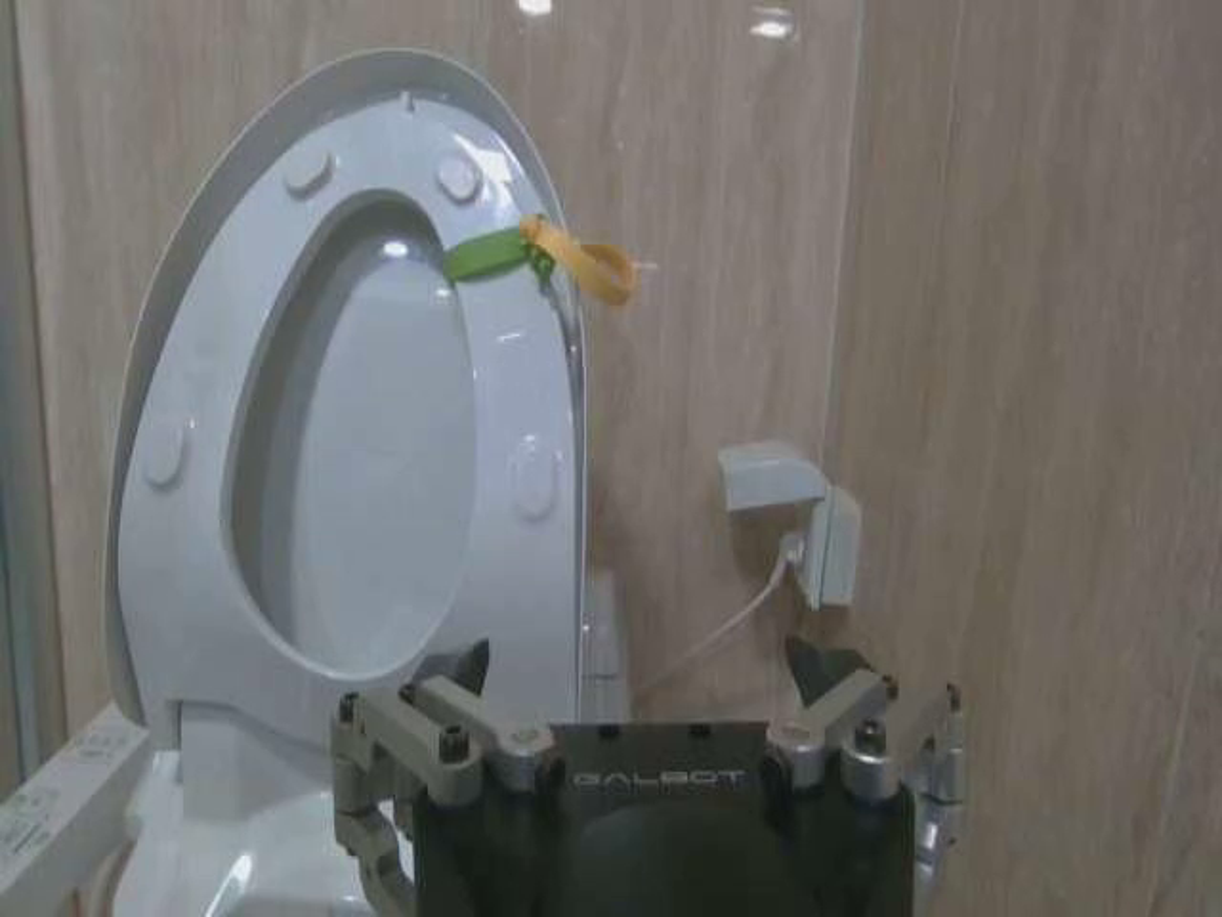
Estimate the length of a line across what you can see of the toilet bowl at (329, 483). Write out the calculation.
Physical span ≈ 37.7 cm
Edge pixels: (113, 490), (582, 476)
Span in pixels = √((582 − 113)² + (490 − 476)²) = 469 px
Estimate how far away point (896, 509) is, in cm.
60.2
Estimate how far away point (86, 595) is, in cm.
87.3
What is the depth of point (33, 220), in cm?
81.3
